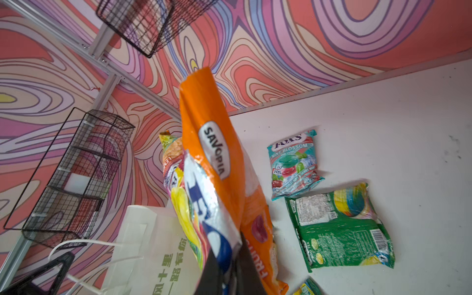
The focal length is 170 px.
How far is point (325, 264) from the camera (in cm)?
30.9
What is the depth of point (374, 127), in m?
0.362
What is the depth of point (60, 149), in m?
0.536
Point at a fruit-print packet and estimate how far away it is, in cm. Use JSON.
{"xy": [294, 165], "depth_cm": 40.0}
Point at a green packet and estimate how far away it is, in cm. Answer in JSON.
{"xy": [343, 236], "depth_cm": 29.9}
